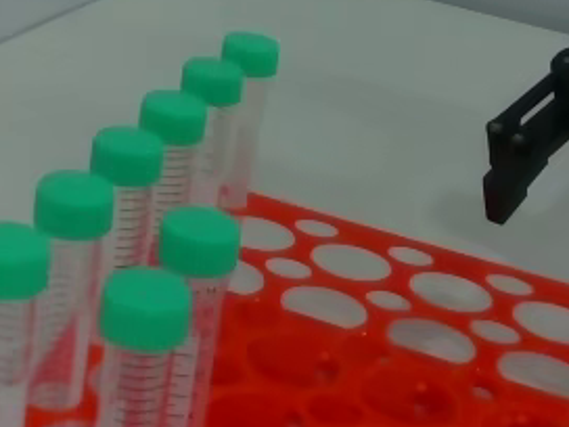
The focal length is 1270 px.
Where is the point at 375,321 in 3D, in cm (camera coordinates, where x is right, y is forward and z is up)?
(2.9, 42.1, -3.5)

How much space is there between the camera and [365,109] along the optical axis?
2.399ft

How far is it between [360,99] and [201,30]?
12.5cm

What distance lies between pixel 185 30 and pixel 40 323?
49.2cm

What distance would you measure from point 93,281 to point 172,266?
27 millimetres

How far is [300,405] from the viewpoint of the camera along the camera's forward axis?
1.221ft

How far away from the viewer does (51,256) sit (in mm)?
324

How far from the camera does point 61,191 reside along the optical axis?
0.32 metres

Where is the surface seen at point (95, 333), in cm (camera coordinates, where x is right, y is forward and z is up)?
(-5.2, 34.9, -3.3)

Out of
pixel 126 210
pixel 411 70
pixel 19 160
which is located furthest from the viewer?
pixel 411 70

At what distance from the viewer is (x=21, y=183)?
1.891 ft

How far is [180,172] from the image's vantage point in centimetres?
39.4

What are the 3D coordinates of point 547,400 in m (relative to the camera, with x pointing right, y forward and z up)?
(0.079, 0.401, -0.056)

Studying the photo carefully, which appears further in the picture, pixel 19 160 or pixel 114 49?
pixel 114 49

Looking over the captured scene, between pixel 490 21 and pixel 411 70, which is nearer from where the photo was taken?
pixel 411 70

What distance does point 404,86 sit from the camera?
0.77 metres

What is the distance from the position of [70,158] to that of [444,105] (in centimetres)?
25.1

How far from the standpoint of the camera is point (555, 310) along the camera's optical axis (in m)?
0.55

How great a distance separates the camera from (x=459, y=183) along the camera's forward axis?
0.66 metres

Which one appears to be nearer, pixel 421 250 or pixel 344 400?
pixel 344 400

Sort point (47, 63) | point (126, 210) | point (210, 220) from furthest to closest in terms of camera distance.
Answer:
1. point (47, 63)
2. point (126, 210)
3. point (210, 220)

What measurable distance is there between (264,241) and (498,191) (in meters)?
0.09

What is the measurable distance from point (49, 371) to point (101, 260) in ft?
0.11
